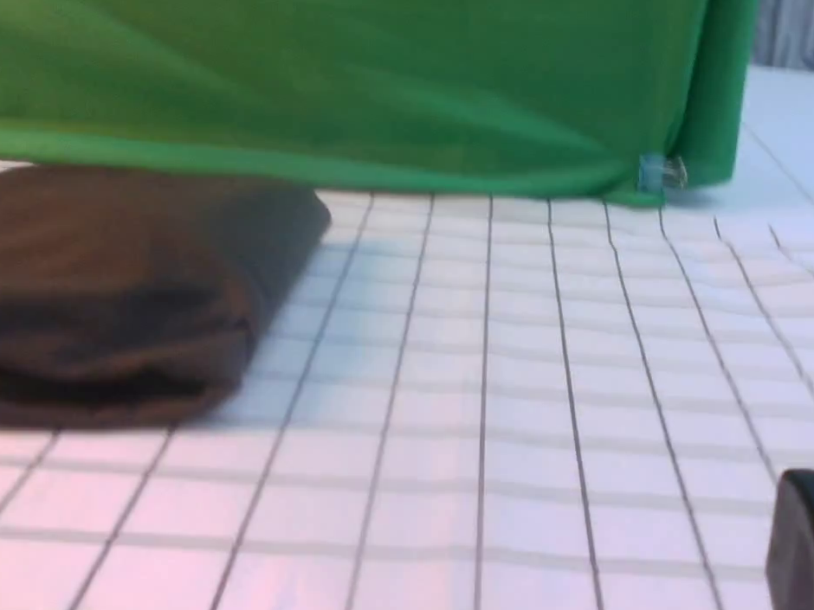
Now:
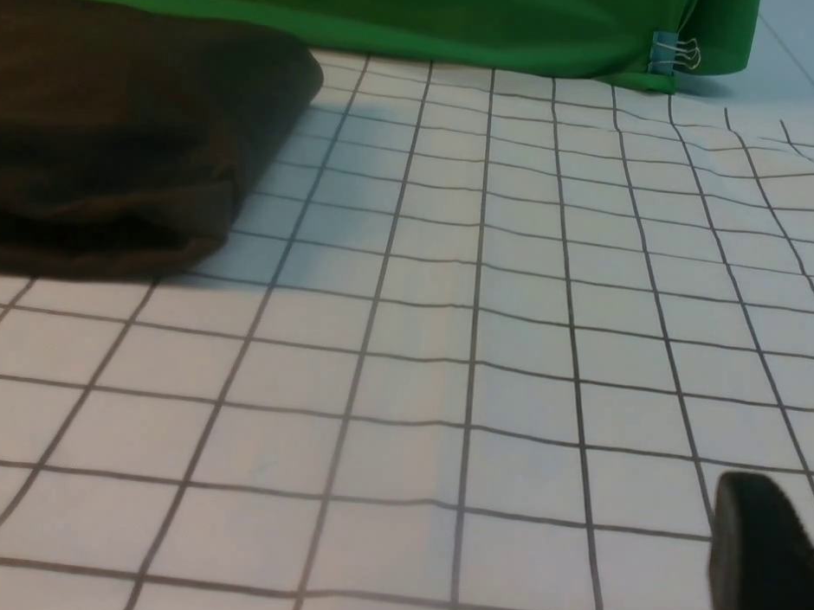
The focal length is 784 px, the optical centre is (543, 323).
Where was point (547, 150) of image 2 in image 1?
[546, 272]
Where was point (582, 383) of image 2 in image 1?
[590, 505]
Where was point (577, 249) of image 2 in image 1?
[578, 369]
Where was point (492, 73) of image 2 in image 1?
[490, 202]
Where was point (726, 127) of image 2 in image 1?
[717, 237]
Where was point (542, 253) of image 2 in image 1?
[545, 374]
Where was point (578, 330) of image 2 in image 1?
[584, 451]
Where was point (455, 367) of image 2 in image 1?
[464, 497]
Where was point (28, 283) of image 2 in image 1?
[51, 441]
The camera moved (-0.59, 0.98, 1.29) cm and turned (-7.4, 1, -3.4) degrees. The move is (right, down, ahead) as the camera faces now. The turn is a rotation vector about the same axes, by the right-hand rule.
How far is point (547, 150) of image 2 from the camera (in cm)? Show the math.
Match in image 1: (546, 272)
Lens distortion: small
Without the rotation = (546, 272) rotated by (7.4, -1, 3.4) degrees = (538, 169)
Disparity in y = 169 - 150 = 19 px
Pixels from centre = 169 - 323 = -154 px
Depth = (focal length * move down - pixels from centre * move ahead) / disparity = (784 * 0.98 - (-154) * 1.29) / 19 = (768.32 - (-198.66)) / 19 = 966.98 / 19 = 50.9 cm
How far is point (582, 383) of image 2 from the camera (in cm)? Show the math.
Match in image 1: (590, 505)
Lens distortion: small
Without the rotation = (590, 505) rotated by (7.4, -1, 3.4) degrees = (568, 403)
Disparity in y = 403 - 383 = 20 px
Pixels from centre = 403 - 323 = 80 px
Depth = (focal length * move down - pixels from centre * move ahead) / disparity = (784 * 0.98 - 80 * 1.29) / 20 = (768.32 - 103.2) / 20 = 665.12 / 20 = 33.3 cm
